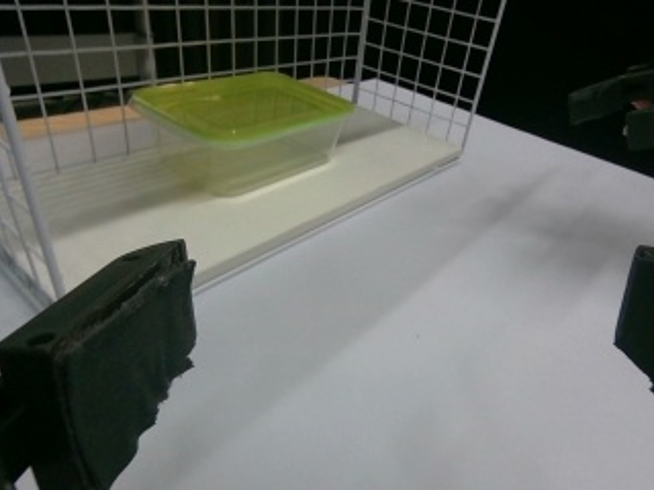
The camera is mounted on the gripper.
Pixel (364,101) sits 59.5 centimetres from the camera.
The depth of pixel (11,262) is 25.7 centimetres.
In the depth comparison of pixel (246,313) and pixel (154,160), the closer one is pixel (246,313).
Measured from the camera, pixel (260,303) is 26.2 centimetres away.
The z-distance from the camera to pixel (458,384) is 22.7 centimetres.
